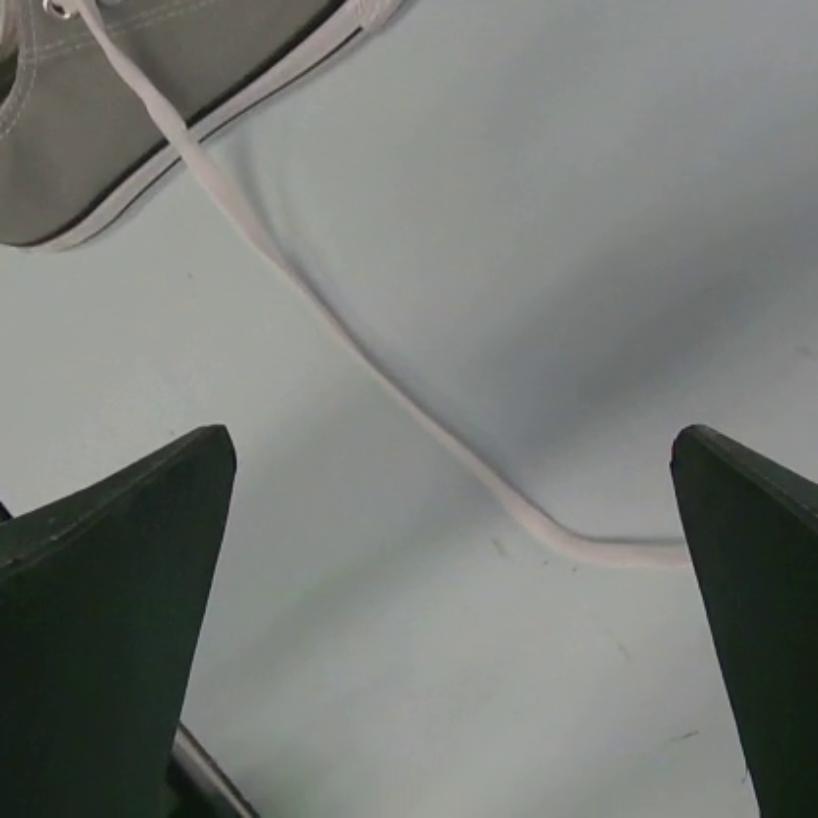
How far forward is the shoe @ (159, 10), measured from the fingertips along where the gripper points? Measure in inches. About 6.3 inches
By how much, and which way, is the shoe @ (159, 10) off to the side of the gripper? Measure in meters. Left by 0.096 meters
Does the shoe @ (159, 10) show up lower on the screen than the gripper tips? No
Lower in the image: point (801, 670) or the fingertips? Point (801, 670)
